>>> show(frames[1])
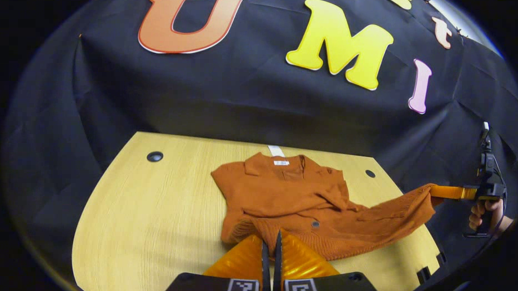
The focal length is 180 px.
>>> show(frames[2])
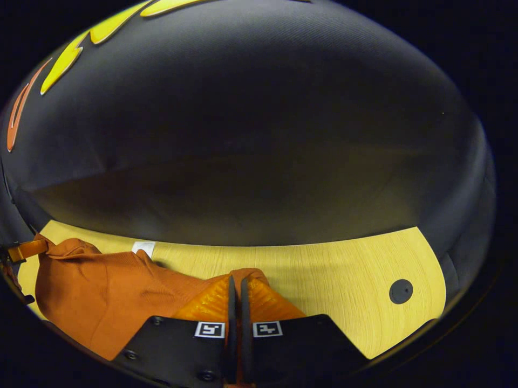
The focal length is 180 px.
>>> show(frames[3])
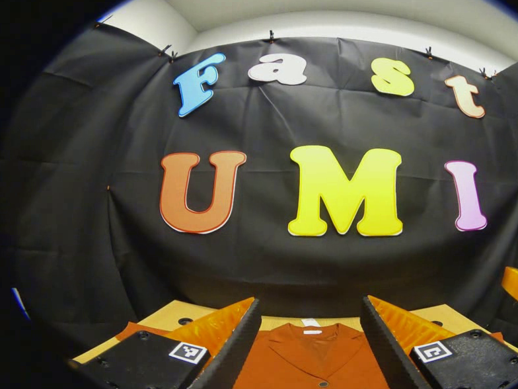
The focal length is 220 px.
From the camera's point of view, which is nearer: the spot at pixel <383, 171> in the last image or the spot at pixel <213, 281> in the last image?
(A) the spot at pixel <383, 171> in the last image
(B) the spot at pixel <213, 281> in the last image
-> (A)
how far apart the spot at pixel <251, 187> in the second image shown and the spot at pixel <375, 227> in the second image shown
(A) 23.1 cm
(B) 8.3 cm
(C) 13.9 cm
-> (A)
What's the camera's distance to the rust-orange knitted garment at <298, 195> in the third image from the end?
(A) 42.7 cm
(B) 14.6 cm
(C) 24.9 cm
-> (A)
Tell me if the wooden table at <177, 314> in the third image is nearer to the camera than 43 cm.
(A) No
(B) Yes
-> (A)
